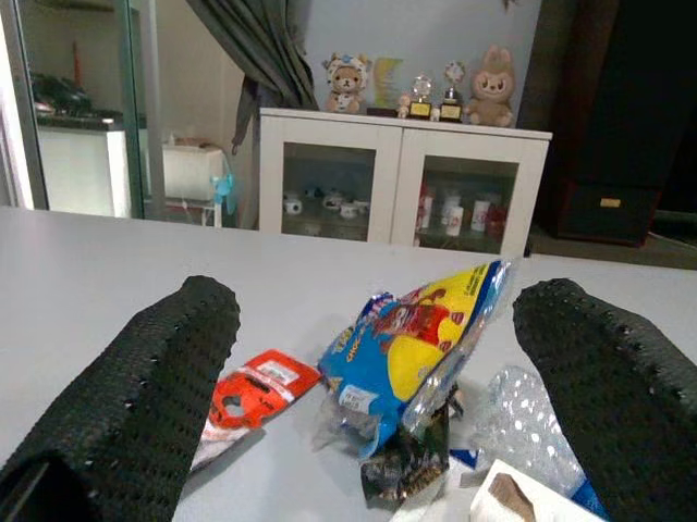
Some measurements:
The surface at <293, 184> is at a depth of 1.148 m.
When the surface at <321, 340> and the surface at <651, 392> are compared by camera distance, the farther is the surface at <321, 340>.
The depth of the surface at <270, 23> is 1.272 m.
